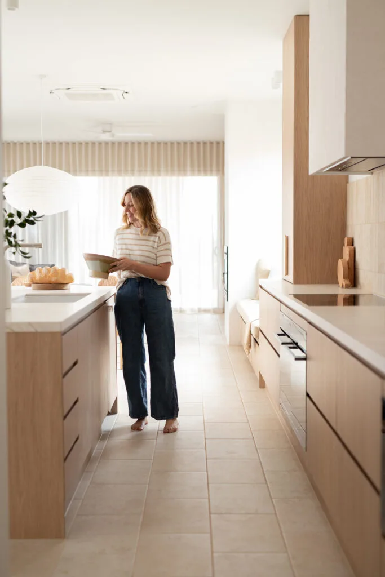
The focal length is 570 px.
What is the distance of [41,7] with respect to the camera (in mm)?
3646

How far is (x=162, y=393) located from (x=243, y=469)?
2.35 ft

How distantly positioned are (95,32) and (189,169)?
4.35 metres

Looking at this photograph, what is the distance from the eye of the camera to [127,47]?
4410 millimetres

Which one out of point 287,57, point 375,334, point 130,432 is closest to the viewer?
point 375,334

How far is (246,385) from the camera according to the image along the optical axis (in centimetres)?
441

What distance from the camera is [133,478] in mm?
2662

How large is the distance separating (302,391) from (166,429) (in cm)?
104

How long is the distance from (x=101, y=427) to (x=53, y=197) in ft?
10.8

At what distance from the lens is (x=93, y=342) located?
9.01ft

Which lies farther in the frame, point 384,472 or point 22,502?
point 22,502

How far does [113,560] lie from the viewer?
6.42 feet

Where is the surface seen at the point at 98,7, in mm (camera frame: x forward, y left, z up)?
(3650, 599, 1787)

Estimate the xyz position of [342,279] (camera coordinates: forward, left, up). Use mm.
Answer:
(3547, -926, 57)

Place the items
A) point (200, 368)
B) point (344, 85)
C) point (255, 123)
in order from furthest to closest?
point (255, 123) > point (200, 368) > point (344, 85)

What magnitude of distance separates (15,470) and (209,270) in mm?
6579

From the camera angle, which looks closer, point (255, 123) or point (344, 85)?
point (344, 85)

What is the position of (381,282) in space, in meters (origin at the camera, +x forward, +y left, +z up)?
(3.10, -1.02, 0.03)

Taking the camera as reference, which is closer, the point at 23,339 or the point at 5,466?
the point at 5,466

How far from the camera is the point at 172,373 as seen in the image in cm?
330

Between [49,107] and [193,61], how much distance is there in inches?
96.4

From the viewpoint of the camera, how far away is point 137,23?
3.91 metres

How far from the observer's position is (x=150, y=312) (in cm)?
318
